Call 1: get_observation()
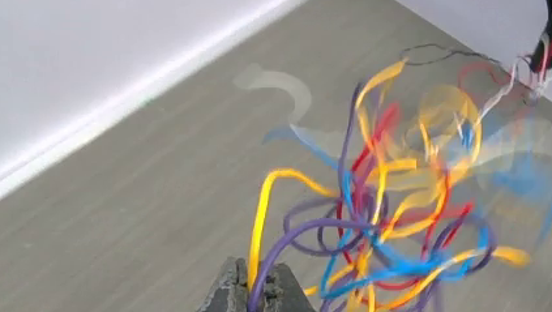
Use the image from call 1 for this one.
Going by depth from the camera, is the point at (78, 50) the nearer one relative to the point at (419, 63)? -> yes
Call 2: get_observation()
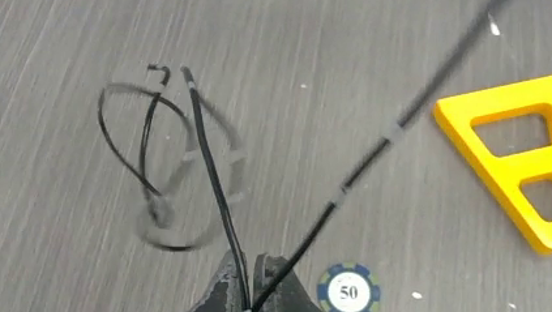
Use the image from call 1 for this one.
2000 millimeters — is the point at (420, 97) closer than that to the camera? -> yes
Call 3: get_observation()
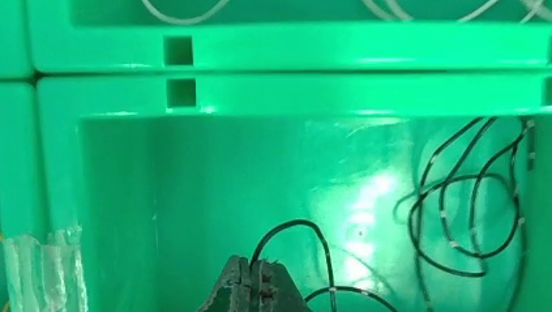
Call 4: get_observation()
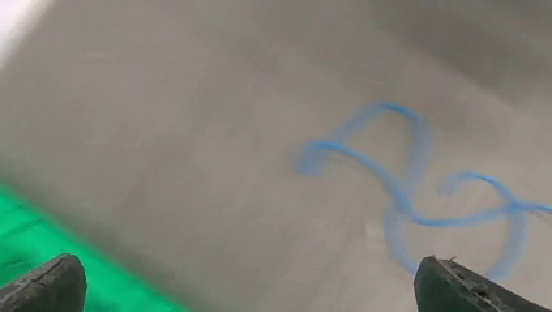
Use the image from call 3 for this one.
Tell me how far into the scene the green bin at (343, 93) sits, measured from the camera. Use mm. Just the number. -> 135
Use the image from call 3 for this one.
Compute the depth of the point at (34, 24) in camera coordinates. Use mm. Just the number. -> 131
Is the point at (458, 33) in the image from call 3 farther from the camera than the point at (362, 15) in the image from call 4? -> no
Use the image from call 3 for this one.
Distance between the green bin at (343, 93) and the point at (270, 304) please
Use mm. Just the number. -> 55
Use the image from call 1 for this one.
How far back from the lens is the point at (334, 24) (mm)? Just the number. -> 899
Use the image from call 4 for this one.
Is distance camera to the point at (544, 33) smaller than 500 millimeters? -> yes
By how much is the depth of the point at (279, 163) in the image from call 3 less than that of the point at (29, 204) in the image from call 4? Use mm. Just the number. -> 224
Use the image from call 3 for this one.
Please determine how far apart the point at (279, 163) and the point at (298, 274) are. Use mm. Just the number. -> 45
